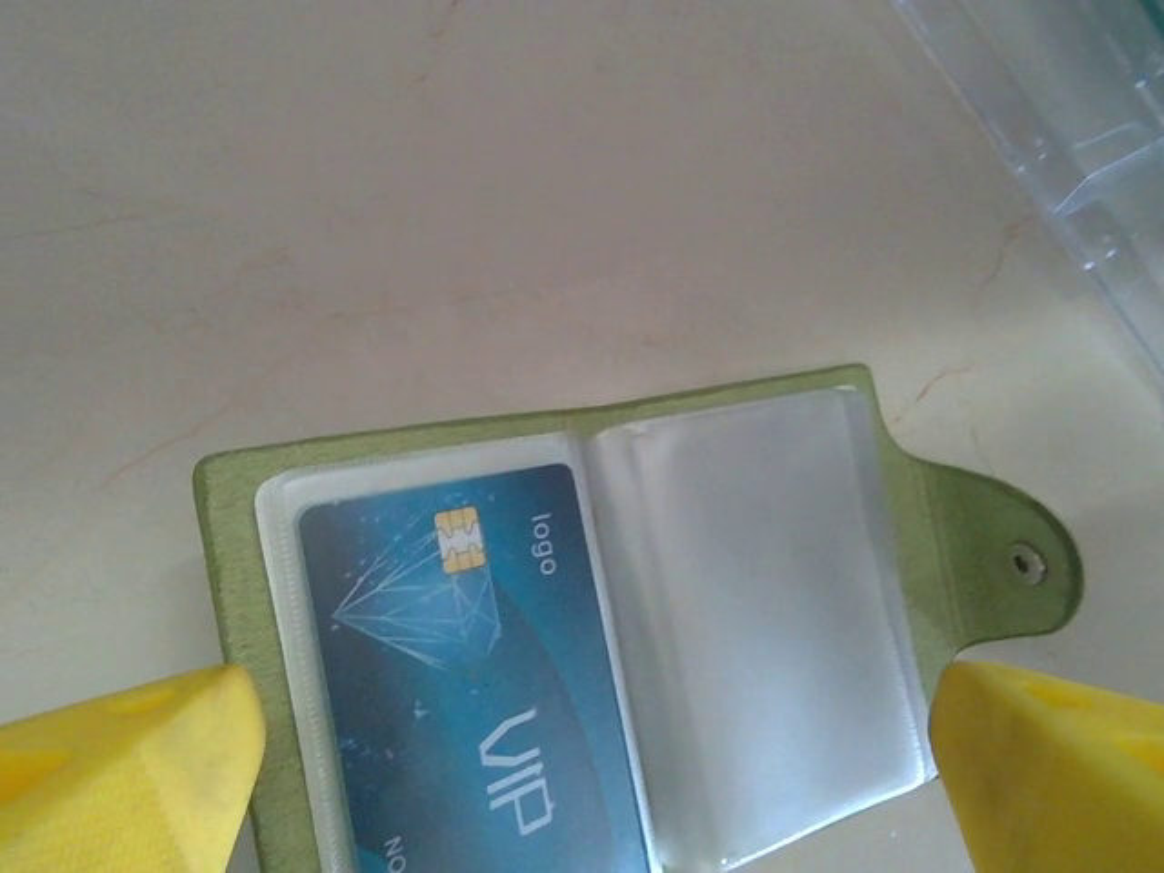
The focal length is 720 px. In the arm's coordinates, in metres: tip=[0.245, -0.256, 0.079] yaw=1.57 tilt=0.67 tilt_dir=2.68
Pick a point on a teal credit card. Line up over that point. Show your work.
Teal credit card: at (482, 746)
Where the gripper would land: (523, 656)
Offset right in the image ≈ -0.008 m
Offset up in the image ≈ -0.014 m
Image right, in the arm's axes = (cos(yaw), sin(yaw)) = (cos(1.57), sin(1.57)) = (0.001, 1.000)
Image up, in the arm's axes = (-sin(yaw), cos(yaw)) = (-1.000, 0.001)
Move = offset right × image right + offset up × image up = -0.008 × (0.001, 1.000) + (-0.014) × (-1.000, 0.001) = (0.014, -0.008) m
New position = tip + move = (0.245, -0.256) + (0.014, -0.008) = (0.259, -0.264) m
Length of the move = √(0.014² + (-0.008)²) = 0.016 m
Lined up to begin with (within 0.02 m)? 0.016 < 0.02, so yes
